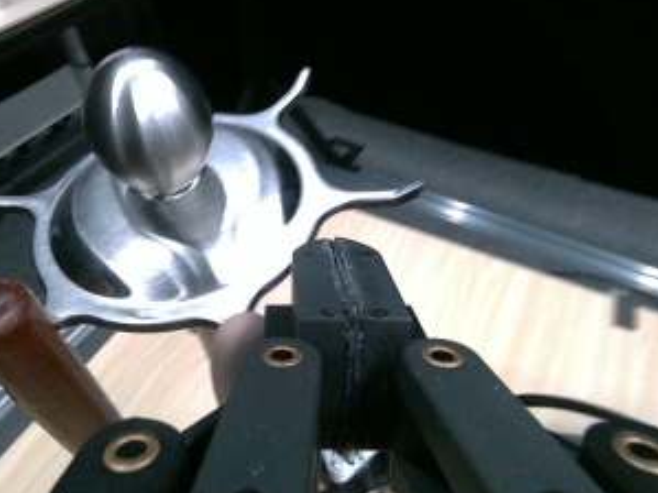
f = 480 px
[INFO] the round knob located at (148, 119) distance from pixel (295, 183) (cm): 4.7
[INFO] lens-to-pixel (641, 370) distance (cm): 52.4
[INFO] the round knob located at (148, 119) camera depth (cm): 10.6
[INFO] greater camera distance (pixel (628, 38), pixel (75, 190)): pixel (628, 38)
[INFO] camera range to pixel (538, 441) (cm): 5.8
